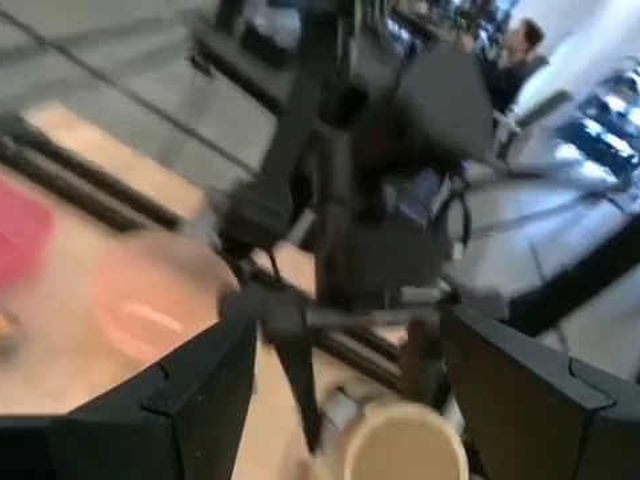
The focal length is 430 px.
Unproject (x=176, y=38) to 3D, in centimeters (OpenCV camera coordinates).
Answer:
(-109.8, -154.5, 326.6)

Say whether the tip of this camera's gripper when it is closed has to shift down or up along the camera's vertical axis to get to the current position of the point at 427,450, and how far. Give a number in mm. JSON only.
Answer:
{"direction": "down", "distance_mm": 79}

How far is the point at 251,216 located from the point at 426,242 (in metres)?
0.336

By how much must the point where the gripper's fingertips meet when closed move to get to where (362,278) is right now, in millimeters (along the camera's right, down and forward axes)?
(18, 2, 140)

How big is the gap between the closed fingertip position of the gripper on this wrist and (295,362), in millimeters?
158

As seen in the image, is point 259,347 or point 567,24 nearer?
point 259,347

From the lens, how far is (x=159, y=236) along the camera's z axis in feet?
1.741

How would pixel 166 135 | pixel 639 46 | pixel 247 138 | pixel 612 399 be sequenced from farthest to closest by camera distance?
pixel 639 46
pixel 247 138
pixel 166 135
pixel 612 399

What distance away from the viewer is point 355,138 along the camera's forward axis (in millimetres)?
271

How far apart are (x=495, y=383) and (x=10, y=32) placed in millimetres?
2949

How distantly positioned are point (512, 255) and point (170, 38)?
314.9 cm

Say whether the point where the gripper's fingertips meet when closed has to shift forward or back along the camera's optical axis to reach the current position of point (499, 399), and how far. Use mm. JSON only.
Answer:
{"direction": "back", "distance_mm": 29}

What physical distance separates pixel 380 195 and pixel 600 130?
5.119 meters

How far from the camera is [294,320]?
0.846ft

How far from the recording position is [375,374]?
25.04 inches

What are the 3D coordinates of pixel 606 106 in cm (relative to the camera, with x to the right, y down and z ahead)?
(284.8, -133.4, 437.9)

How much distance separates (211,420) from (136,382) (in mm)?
14

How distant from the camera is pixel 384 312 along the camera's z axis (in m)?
0.279

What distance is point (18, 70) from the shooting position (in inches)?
80.55

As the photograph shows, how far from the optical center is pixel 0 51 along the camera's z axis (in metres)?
2.078

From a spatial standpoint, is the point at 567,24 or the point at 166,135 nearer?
the point at 166,135

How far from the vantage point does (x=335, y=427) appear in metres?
0.227

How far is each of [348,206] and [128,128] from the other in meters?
2.207

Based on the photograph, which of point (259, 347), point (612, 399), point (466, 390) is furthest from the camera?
point (259, 347)

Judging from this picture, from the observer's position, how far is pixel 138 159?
28.28 inches

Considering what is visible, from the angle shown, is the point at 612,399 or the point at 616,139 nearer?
the point at 612,399

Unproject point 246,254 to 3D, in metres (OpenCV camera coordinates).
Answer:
(-0.106, 0.020, 0.615)
